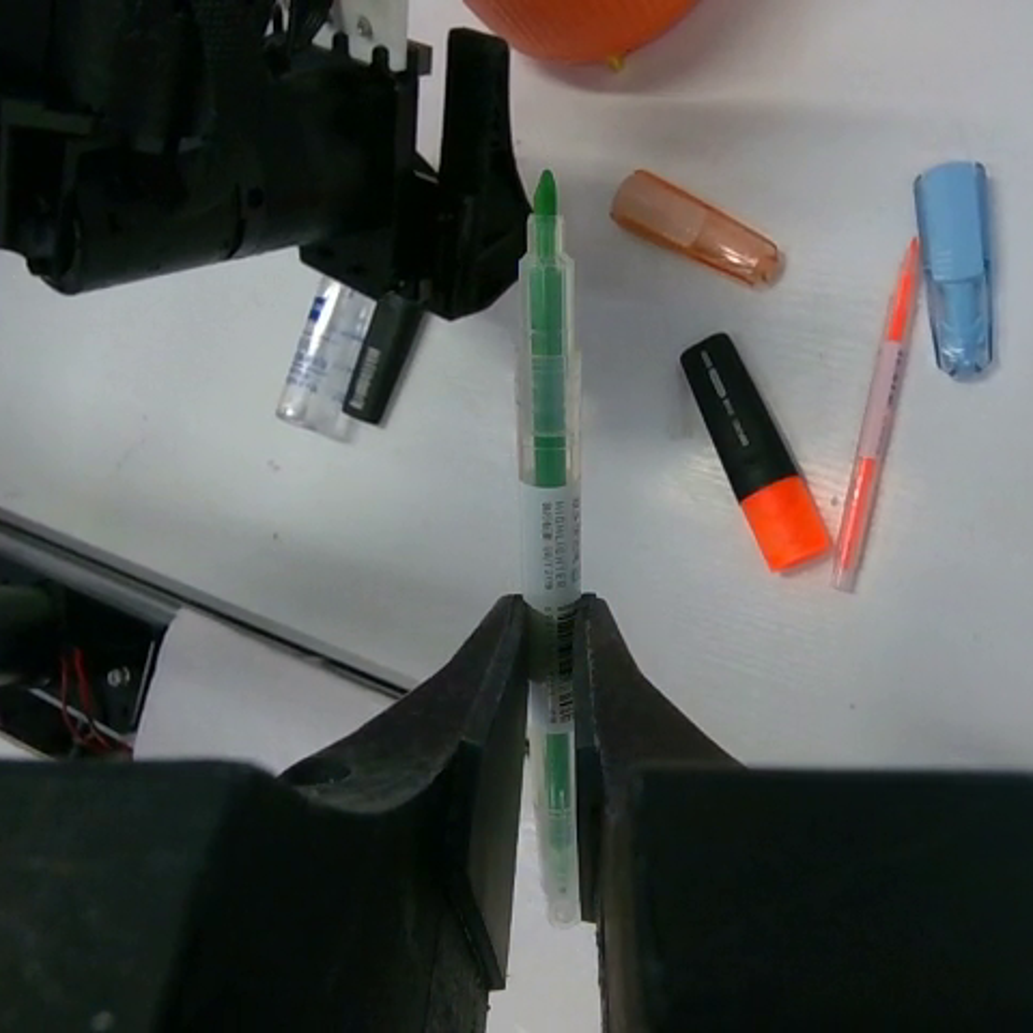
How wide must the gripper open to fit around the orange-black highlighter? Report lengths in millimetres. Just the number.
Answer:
26
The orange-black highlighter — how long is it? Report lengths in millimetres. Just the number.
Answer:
105
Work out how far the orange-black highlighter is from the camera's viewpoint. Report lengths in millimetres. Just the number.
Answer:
347
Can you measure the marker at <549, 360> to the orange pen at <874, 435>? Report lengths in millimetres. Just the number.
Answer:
248
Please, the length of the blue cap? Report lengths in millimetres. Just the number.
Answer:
84
